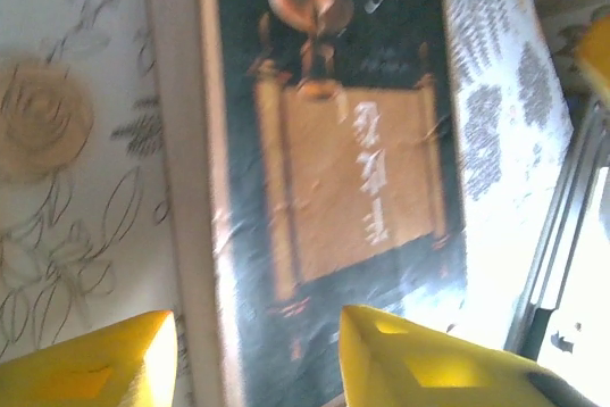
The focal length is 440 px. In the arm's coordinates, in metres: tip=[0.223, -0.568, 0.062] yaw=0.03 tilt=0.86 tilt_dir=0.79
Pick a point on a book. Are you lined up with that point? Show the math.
Book: at (339, 156)
Going straight down, the gripper lands at: (200, 312)
Error right in the picture ≈ 0.049 m
Error up in the picture ≈ 0.043 m
Picture right, in the arm's axes = (cos(yaw), sin(yaw)) = (cos(0.03), sin(0.03)) = (1.000, 0.030)
Picture up, in the arm's axes = (-sin(yaw), cos(yaw)) = (-0.030, 1.000)
Move = error right * picture right + error up * picture up = 0.049 * (1.000, 0.030) + 0.043 * (-0.030, 1.000) = (0.048, 0.044) m
Target = tip + move = (0.223, -0.568) + (0.048, 0.044) = (0.271, -0.524) m
Distance to move = sqrt(0.048^2 + 0.044^2) = 0.065 m
Lined up (within 0.02 m)? 0.065 >= 0.02, so no
